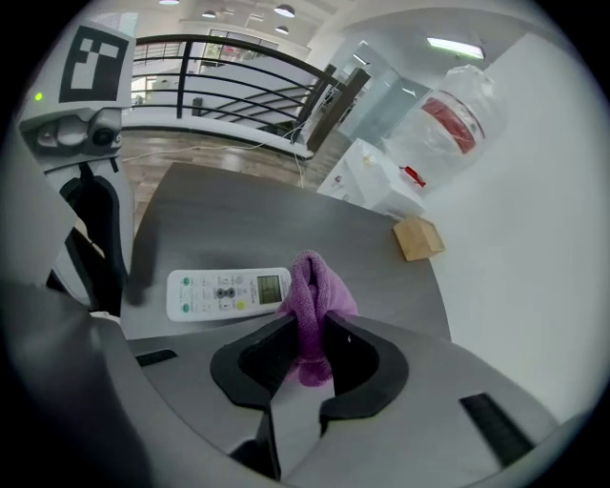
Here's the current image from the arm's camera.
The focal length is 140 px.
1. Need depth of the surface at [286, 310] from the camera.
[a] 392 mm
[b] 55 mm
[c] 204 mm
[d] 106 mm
[d] 106 mm
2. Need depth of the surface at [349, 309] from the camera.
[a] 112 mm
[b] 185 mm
[a] 112 mm
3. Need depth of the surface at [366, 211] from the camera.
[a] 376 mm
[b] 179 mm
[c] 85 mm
[a] 376 mm
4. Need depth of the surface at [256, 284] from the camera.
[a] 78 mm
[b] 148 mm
[b] 148 mm
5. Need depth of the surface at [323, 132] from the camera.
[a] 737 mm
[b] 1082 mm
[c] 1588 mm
[c] 1588 mm
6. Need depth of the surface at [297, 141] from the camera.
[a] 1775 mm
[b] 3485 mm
[a] 1775 mm
